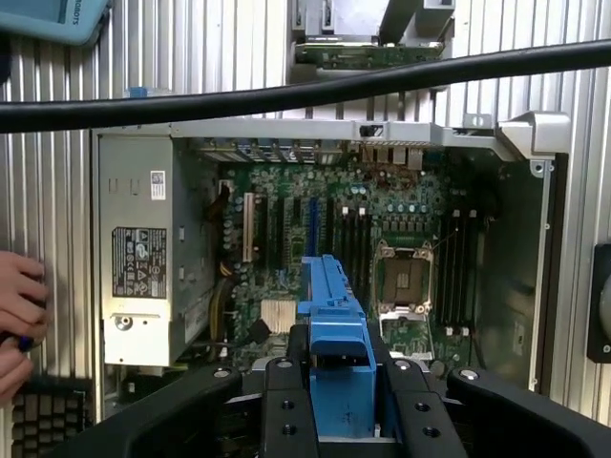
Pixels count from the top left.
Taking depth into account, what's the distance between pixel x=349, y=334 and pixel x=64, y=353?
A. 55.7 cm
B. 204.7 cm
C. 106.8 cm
A

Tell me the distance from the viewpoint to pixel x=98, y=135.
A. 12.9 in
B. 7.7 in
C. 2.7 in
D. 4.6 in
A

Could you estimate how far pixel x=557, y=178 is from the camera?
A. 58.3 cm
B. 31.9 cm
B

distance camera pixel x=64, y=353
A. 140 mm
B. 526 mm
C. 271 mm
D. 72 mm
B

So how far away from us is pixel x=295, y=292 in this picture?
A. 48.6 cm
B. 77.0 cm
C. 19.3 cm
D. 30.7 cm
A

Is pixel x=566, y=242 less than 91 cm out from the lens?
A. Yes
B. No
A

